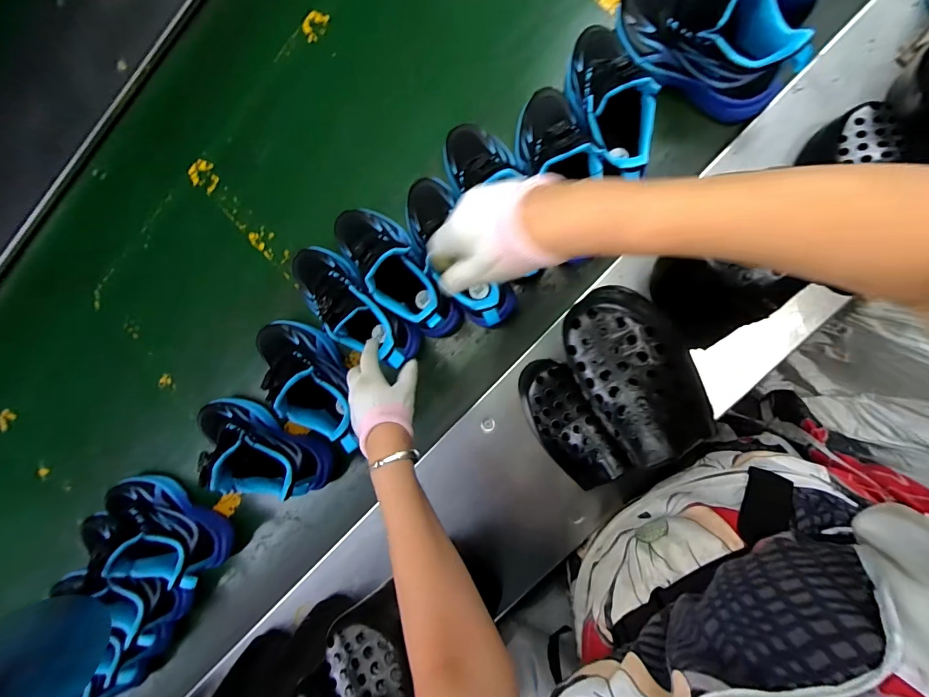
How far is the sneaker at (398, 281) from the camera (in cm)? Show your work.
Edge pixels: (351, 210), (440, 338)
Actual span parallel to the image plane ≈ 21.0 cm
Apparent span = √((440 − 351)² + (338 − 210)²) = 156 px
Focal length ≈ 390 px
Depth = focal length × actual span ÷ apparent span = 390 × 21.0 ÷ 156 = 52.5 cm
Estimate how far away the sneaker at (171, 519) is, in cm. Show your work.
Edge pixels: (122, 480), (226, 560)
Actual span parallel to the image plane ≈ 20.5 cm
Apparent span = √((226 − 122)² + (560 − 480)²) = 131 px
Depth = focal length × actual span ÷ apparent span = 390 × 20.5 ÷ 131 = 61.0 cm
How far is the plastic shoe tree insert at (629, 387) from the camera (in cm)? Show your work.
Edge pixels: (587, 294), (685, 452)
Actual span parallel to the image plane ≈ 15.1 cm
Apparent span = √((685 − 587)² + (452 − 294)²) = 186 px
Depth = focal length × actual span ÷ apparent span = 390 × 15.1 ÷ 186 = 31.7 cm
